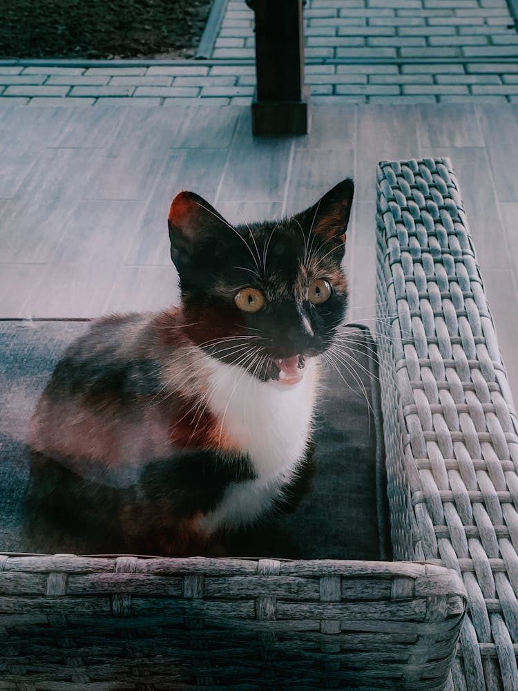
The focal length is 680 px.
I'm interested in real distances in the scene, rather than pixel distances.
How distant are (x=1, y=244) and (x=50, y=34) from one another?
0.61 m

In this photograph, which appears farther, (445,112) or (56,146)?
(445,112)

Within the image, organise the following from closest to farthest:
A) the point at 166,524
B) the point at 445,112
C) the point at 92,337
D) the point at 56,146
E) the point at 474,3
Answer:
the point at 166,524 → the point at 92,337 → the point at 56,146 → the point at 445,112 → the point at 474,3

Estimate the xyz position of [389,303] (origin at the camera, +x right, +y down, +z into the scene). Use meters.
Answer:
(0.20, -0.06, 1.05)

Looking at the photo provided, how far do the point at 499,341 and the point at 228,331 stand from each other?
96 cm

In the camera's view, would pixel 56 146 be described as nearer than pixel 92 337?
No

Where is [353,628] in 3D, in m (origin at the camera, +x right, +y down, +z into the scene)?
(0.08, 0.24, 0.59)

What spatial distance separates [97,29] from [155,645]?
1.48 metres

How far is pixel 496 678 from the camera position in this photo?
2.29 ft

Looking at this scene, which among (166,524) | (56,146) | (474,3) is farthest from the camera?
(474,3)

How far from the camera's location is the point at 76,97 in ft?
5.53

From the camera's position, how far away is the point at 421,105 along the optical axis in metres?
1.93

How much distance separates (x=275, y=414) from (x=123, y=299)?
0.32 meters

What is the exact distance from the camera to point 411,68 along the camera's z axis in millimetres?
2150

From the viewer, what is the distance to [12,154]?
1501mm

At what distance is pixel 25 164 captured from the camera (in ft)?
4.86

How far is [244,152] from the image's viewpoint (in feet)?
5.98

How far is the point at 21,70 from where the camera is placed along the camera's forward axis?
1.59 m

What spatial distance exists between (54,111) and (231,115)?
52 centimetres

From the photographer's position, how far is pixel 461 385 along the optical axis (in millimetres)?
944

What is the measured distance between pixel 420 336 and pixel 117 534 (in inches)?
20.5

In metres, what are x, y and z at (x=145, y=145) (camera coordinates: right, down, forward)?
(-0.26, -0.46, 1.58)

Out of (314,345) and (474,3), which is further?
(474,3)
